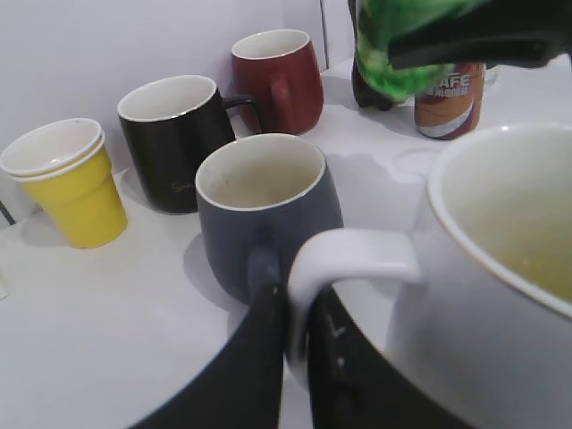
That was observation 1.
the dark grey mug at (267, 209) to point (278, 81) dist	20.3 cm
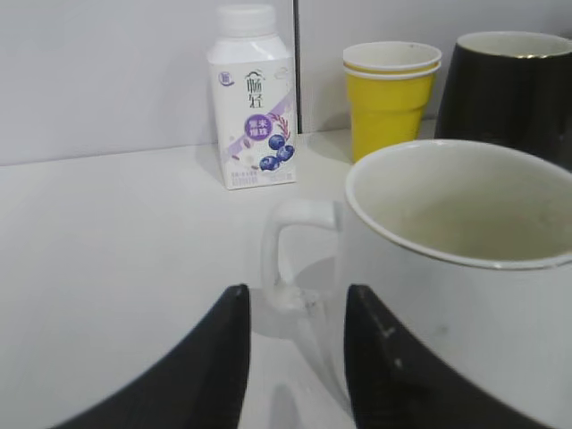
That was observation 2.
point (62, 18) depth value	33.0 cm
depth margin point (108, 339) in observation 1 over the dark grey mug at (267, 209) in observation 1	4.7 cm
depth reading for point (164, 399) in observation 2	6.8 cm
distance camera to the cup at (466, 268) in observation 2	11.5 cm
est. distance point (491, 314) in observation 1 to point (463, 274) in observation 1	0.9 cm
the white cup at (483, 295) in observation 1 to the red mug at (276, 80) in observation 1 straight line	34.5 cm
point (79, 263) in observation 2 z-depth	25.7 cm
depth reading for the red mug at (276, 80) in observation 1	40.2 cm
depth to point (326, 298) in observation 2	21.8 cm
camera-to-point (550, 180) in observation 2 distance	15.6 cm
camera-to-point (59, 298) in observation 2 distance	23.2 cm
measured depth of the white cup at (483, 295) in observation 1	8.4 cm
